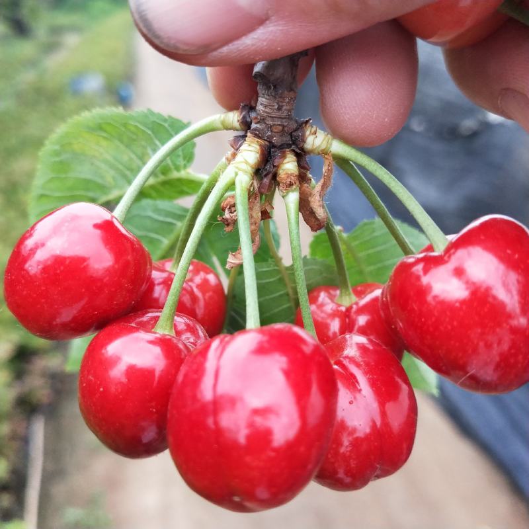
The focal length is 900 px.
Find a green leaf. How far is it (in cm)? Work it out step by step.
Location: (110, 160)
Opposite edges: (37, 173), (193, 145)
Size in pixels = √((193 − 37)² + (173 − 145)²) = 158 px
Physical size ≈ 3.0 cm
Depth = focal length × physical size ÷ size in pixels = 900 × 3.0 ÷ 158 = 17.1 cm
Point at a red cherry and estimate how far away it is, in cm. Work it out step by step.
Location: (252, 416)
Opposite edges: (213, 502), (294, 326)
Size in pixels = √((294 − 213)² + (502 − 326)²) = 194 px
Physical size ≈ 2.6 cm
Depth = focal length × physical size ÷ size in pixels = 900 × 2.6 ÷ 194 = 12.1 cm
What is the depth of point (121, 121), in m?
0.17
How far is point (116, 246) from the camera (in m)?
0.14
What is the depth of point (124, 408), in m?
0.13
